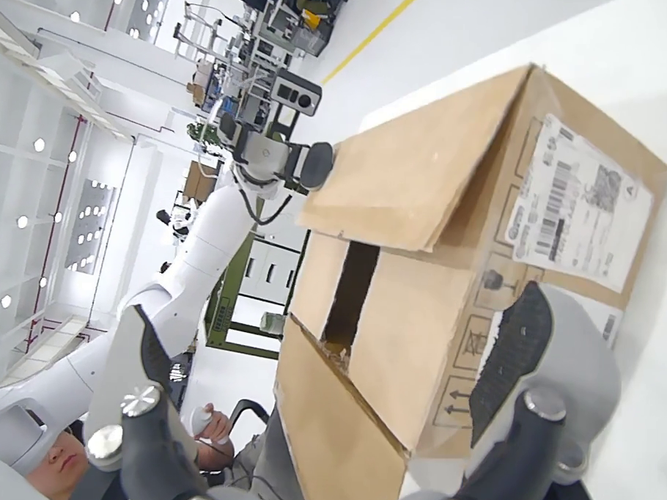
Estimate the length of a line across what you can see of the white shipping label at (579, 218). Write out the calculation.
True span ≈ 8.0 cm
Endpoints: (560, 273), (602, 152)
Apparent span = √((602 − 560)² + (273 − 152)²) = 128 px
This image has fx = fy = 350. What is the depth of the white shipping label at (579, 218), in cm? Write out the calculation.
Distance from the camera = focal length × true span ÷ apparent span = 350 × 8.0 ÷ 128 = 21.9 cm
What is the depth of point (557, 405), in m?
0.068
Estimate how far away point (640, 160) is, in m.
0.224
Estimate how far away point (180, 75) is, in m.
5.249
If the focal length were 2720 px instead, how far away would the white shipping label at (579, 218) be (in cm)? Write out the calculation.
Distance from the camera = focal length × true span ÷ apparent span = 2720 × 8.0 ÷ 128 = 170.0 cm
